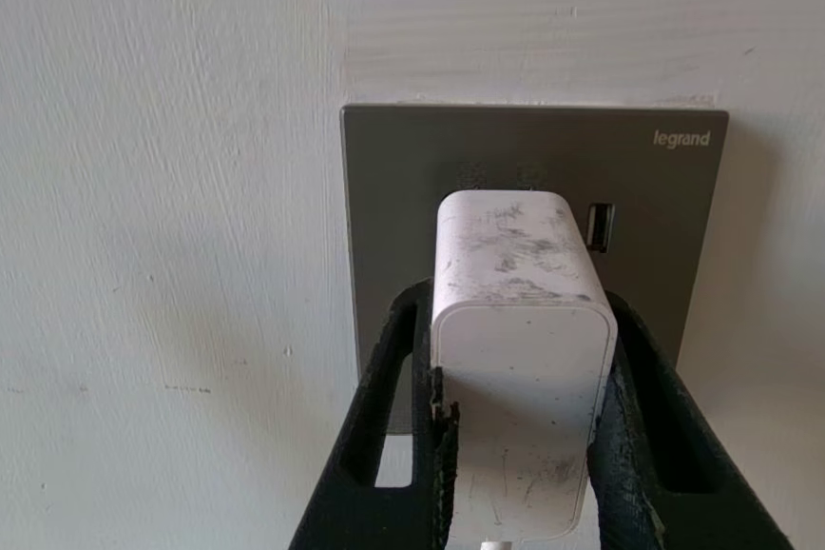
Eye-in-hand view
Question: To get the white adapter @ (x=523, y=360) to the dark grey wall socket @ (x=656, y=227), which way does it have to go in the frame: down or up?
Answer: up

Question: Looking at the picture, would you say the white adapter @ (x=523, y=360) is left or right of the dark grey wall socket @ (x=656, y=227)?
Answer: left

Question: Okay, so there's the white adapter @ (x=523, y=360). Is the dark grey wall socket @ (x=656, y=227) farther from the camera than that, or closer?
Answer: farther

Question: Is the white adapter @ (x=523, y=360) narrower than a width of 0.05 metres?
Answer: Yes

